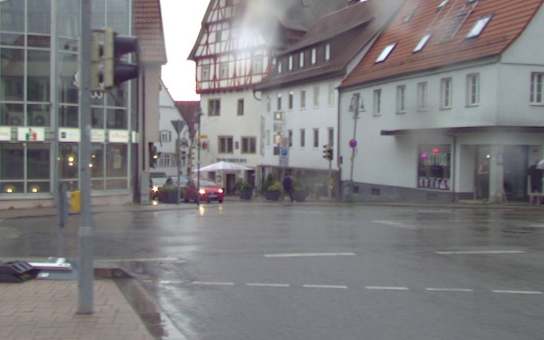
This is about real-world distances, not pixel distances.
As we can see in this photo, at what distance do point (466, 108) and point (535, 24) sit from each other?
4022mm

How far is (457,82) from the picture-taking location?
29.2 meters

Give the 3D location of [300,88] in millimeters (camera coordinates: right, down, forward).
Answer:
(1789, -5249, 44134)

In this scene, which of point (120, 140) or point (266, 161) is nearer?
point (120, 140)

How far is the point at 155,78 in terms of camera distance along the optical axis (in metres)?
29.2

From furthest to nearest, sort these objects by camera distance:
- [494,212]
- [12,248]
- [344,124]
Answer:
[344,124] → [494,212] → [12,248]

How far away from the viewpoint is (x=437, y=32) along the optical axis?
33.5 metres

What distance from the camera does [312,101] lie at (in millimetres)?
42512

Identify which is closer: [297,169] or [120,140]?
[120,140]

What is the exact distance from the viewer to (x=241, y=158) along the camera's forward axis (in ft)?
202

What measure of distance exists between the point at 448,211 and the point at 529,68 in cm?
679

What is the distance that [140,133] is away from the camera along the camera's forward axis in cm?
2916

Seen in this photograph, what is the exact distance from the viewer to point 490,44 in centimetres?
2808

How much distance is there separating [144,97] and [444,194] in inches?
550

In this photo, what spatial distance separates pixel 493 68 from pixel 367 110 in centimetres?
946

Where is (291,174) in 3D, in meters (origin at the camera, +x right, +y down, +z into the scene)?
(1.08, 0.29, 40.20)

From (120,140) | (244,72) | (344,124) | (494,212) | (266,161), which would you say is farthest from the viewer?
(244,72)

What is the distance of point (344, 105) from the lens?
38.5 metres

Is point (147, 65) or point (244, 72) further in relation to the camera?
point (244, 72)

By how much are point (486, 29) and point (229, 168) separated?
1250 inches

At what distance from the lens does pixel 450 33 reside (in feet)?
105

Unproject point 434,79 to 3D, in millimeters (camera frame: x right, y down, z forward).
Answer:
(7161, -3947, 30608)

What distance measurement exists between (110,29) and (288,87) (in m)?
39.3
